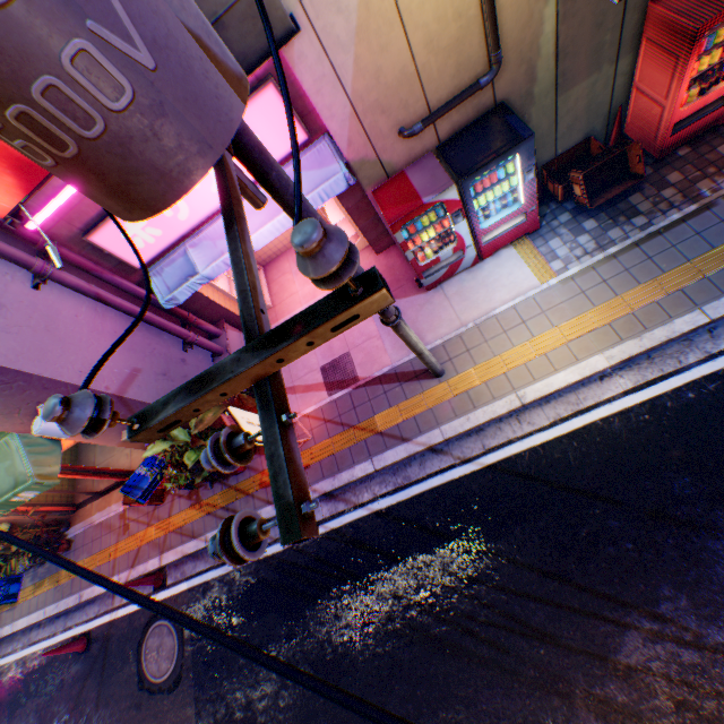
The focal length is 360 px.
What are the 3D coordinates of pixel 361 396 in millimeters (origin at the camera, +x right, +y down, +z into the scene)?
(-11, 683, 7168)

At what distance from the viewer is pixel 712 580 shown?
4.41 metres

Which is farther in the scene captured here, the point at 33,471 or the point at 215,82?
the point at 33,471

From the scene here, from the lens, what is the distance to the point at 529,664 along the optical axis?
489cm

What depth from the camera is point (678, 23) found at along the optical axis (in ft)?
15.0

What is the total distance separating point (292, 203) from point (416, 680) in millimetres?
6653

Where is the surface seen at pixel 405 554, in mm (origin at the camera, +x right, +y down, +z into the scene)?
(727, 3218, 6039)

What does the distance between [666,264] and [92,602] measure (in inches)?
544

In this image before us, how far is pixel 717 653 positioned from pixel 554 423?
3.04m

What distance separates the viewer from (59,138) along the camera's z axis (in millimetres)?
1089

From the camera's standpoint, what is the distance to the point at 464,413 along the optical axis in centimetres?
617

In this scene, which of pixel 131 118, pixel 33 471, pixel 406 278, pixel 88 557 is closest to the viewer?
pixel 131 118

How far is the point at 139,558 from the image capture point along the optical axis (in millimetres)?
8328

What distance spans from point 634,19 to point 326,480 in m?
8.50

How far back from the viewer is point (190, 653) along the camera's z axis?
7.19 m

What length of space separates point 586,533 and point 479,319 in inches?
145

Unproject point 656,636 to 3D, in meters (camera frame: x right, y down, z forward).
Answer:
(3.63, 3.38, 4.46)

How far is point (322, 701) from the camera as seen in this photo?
5855 mm

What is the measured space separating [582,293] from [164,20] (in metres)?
6.47

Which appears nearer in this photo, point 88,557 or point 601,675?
point 601,675

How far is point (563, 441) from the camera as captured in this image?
219 inches

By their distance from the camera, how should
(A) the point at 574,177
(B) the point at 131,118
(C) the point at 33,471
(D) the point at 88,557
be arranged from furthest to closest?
(D) the point at 88,557 → (A) the point at 574,177 → (C) the point at 33,471 → (B) the point at 131,118
